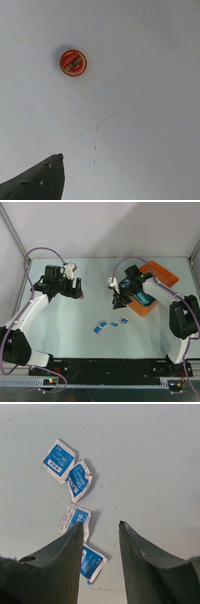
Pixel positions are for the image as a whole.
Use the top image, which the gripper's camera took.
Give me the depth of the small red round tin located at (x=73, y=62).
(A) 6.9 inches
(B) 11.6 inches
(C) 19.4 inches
(B) 11.6 inches

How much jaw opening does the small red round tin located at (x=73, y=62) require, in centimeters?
2.6 centimeters.

